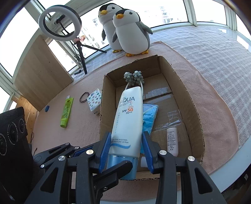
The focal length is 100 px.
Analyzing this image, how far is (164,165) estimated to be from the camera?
61mm

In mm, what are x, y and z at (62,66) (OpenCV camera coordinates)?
(-378, -250, 443)

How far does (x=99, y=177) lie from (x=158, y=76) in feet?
0.90

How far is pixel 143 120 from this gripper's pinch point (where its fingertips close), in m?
0.09

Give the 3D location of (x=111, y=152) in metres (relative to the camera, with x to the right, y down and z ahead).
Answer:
(-0.019, 0.056, 0.115)

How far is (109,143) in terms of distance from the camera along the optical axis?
105 mm

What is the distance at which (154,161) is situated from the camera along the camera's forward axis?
7.0 cm

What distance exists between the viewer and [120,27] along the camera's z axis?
26.7 centimetres

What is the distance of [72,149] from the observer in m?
0.11

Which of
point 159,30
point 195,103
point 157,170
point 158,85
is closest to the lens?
point 157,170

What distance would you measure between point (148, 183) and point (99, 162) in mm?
150

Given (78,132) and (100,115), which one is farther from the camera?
(78,132)

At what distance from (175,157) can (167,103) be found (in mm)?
162

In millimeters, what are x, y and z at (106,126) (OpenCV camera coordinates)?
(-41, 38, 202)

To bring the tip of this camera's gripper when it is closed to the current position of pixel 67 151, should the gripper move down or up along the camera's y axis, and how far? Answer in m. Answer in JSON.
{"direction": "down", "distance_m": 0.024}

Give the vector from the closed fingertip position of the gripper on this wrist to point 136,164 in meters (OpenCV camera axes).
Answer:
(0.012, 0.035, -0.021)

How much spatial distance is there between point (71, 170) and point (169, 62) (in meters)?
0.36

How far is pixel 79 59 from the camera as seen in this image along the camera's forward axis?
19.63 inches

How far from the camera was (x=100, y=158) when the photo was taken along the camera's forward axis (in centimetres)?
7.3

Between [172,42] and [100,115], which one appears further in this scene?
[172,42]

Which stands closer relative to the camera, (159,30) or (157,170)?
(157,170)

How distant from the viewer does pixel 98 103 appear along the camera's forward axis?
273 mm

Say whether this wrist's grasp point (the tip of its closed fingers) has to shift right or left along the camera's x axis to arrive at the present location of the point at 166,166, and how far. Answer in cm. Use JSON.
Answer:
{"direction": "right", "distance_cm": 2.9}

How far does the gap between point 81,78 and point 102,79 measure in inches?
7.53

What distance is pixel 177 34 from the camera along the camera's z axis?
14.41 inches

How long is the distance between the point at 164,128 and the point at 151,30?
34.0 centimetres

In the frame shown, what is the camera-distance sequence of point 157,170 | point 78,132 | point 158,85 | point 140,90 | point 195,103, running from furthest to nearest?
1. point 78,132
2. point 158,85
3. point 195,103
4. point 140,90
5. point 157,170
